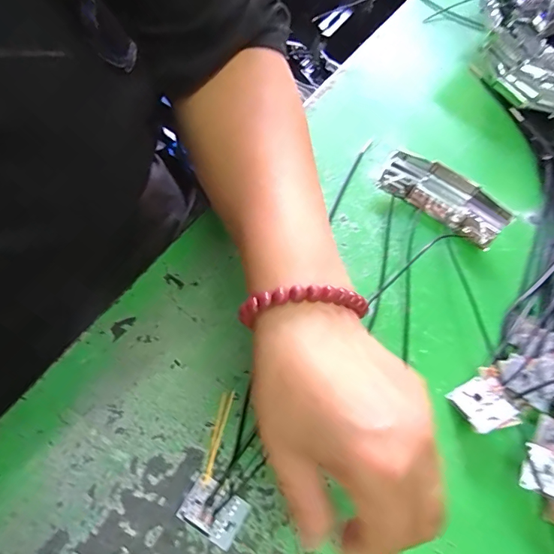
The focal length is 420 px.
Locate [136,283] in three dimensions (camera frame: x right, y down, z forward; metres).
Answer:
(-0.096, 0.004, 0.289)

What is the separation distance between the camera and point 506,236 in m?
0.339

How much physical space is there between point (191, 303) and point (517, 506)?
0.760 feet

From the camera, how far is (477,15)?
433mm

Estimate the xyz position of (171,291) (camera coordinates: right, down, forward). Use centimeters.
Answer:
(-7.2, 1.0, 28.7)

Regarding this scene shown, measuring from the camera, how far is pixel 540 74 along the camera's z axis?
1.226 ft

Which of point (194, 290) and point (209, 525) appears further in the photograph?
point (194, 290)

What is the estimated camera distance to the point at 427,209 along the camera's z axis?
13.16 inches

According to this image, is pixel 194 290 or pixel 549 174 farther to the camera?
pixel 549 174

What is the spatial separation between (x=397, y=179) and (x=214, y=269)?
0.157 m

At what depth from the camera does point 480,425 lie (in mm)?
249

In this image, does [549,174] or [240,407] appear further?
[549,174]

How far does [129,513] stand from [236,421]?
7.4cm

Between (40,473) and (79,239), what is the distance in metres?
0.146

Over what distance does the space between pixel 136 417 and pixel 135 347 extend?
43mm

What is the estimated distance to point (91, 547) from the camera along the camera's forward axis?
0.220m

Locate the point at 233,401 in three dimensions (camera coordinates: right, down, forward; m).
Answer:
(-0.026, 0.076, 0.258)

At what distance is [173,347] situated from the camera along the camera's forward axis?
269 millimetres

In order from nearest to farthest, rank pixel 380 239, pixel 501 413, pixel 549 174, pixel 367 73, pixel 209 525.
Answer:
pixel 209 525 < pixel 501 413 < pixel 380 239 < pixel 549 174 < pixel 367 73

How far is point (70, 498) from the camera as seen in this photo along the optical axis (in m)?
0.229

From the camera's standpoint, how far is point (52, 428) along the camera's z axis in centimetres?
24.3

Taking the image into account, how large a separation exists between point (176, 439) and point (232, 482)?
0.041 metres

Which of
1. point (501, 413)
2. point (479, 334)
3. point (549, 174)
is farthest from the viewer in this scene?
point (549, 174)
